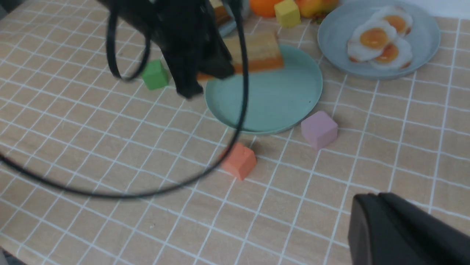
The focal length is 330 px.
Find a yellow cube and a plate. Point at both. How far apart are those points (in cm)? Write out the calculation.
Yellow cube: pixel (288, 13), depth ≈ 58.5 cm
Plate: pixel (350, 16), depth ≈ 59.2 cm
Difference across the image ≈ 11.0 cm
Depth difference = 59.2 - 58.5 = 0.7 cm
Straight-line distance = sqrt(difference across the image^2 + depth difference^2) = sqrt(11.0^2 + 0.7^2) = 11.0 cm
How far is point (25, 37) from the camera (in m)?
0.766
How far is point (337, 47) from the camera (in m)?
0.562
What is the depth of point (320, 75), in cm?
51.6
